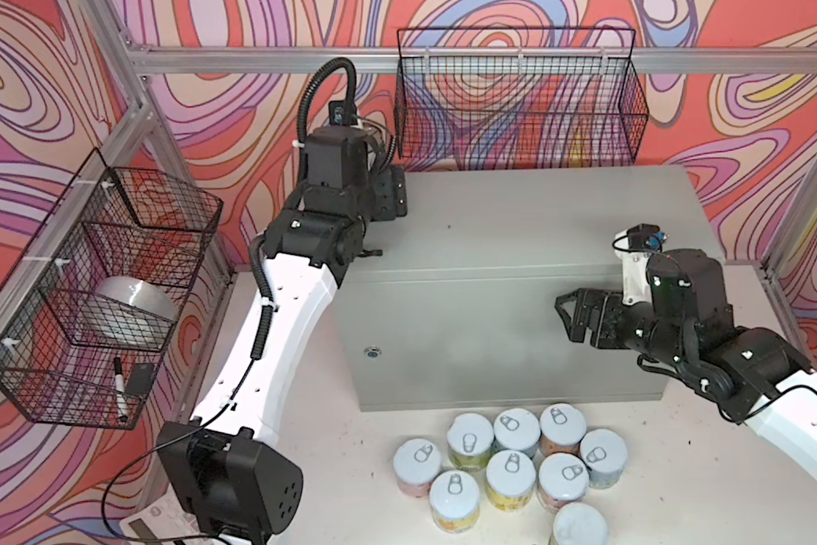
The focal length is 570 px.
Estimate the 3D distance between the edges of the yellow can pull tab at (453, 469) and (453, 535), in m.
0.095
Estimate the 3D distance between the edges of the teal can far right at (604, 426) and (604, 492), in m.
0.102
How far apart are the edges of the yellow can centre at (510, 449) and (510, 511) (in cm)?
9.1
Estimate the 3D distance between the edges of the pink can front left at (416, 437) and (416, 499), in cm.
9.3
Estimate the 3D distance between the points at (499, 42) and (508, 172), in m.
0.239
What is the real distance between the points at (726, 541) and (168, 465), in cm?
79.0
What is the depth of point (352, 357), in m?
0.893
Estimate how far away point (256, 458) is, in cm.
46.4
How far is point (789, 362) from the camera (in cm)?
52.2
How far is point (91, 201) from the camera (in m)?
0.784
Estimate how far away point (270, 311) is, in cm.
52.7
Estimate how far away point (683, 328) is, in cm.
57.1
